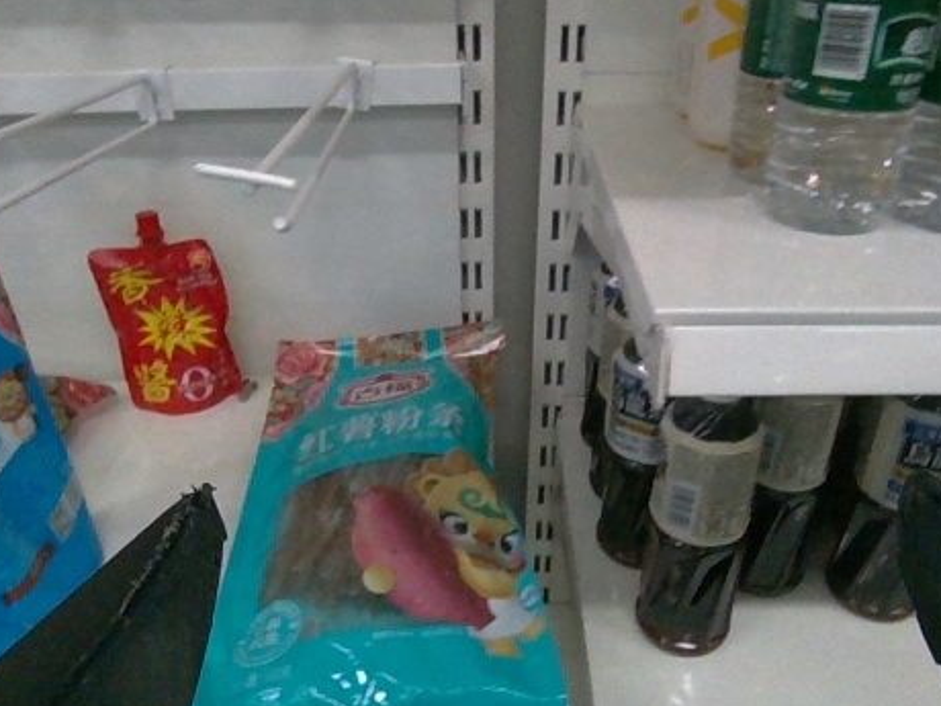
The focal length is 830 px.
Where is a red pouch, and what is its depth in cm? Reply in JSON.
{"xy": [160, 289], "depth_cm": 65.5}
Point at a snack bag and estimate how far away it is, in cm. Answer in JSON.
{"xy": [383, 602], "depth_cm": 46.1}
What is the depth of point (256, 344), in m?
0.736
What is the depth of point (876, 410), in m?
0.516
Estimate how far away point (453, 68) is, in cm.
60.2
